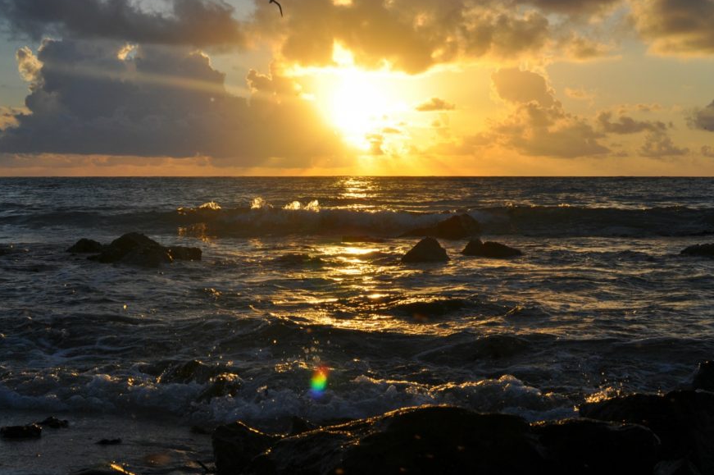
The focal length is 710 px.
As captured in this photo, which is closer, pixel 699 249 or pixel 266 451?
pixel 266 451

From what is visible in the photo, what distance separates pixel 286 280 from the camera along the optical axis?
17.4 metres

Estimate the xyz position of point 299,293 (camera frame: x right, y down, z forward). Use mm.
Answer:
(-1255, 1219, 15494)

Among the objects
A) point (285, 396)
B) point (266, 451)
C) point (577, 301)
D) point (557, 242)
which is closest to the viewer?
point (266, 451)

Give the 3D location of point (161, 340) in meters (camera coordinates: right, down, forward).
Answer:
(-3.03, 1.61, 10.95)

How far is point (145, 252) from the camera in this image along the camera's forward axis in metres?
20.1

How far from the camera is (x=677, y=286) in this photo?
15815 mm

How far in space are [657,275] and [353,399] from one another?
12114 mm

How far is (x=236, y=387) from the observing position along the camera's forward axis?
852 centimetres

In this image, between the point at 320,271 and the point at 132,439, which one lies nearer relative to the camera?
the point at 132,439

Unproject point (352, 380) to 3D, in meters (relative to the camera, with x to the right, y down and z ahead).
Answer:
(-0.06, 1.77, 8.79)

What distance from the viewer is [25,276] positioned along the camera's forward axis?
707 inches

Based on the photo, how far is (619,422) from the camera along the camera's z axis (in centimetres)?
601

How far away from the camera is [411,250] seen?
2150 cm

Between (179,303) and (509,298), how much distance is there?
6.62m

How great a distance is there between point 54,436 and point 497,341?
243 inches

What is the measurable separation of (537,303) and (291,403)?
729 centimetres

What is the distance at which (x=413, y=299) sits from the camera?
14.3m

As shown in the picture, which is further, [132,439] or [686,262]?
[686,262]

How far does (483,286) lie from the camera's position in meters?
16.1

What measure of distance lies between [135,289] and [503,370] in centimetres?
938

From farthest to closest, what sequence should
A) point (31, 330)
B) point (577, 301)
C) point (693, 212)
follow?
point (693, 212) → point (577, 301) → point (31, 330)

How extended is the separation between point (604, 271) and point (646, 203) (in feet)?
132
